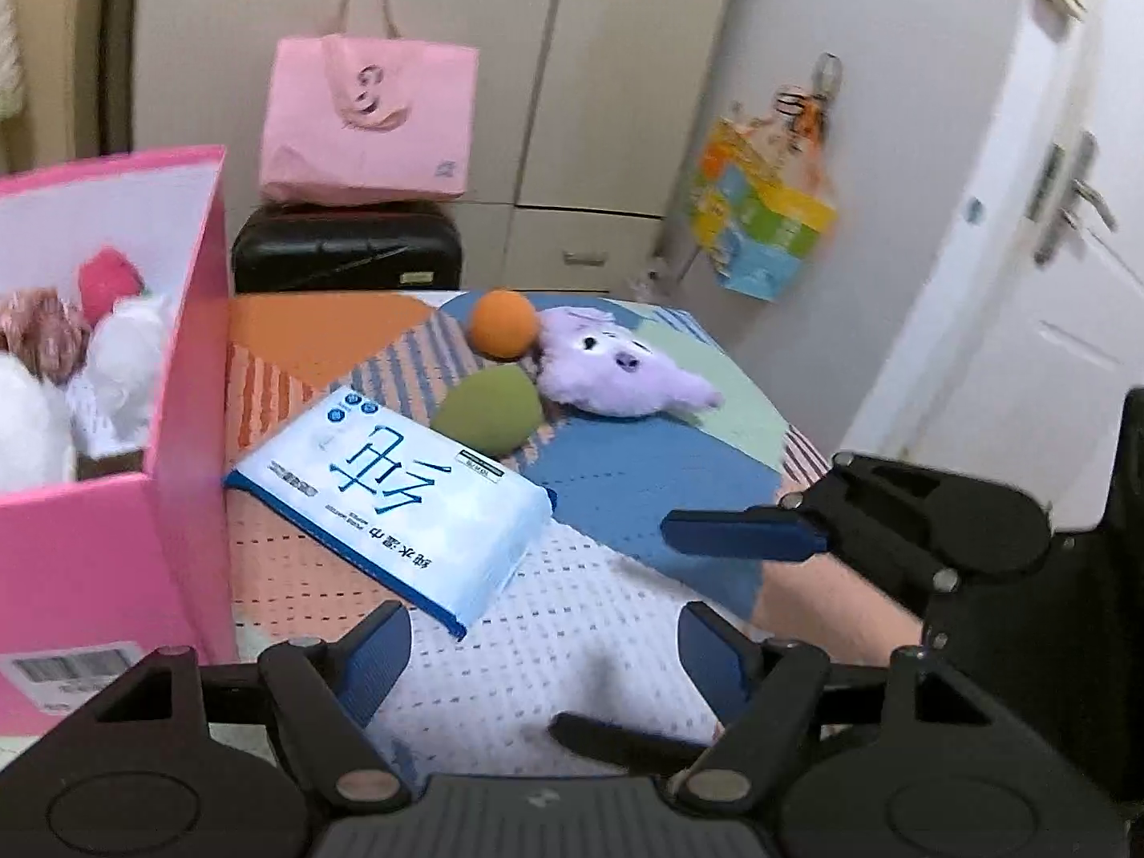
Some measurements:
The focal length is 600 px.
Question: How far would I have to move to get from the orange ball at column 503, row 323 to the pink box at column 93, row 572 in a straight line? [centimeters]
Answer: ~27.2 centimeters

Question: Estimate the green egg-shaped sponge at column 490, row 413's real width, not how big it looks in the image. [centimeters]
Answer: ~4.4 centimeters

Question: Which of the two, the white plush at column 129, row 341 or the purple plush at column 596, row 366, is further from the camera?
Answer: The purple plush

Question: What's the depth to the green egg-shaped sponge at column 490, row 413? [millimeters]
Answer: ~272 millimeters

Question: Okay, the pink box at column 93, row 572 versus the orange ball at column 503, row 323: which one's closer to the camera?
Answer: The pink box

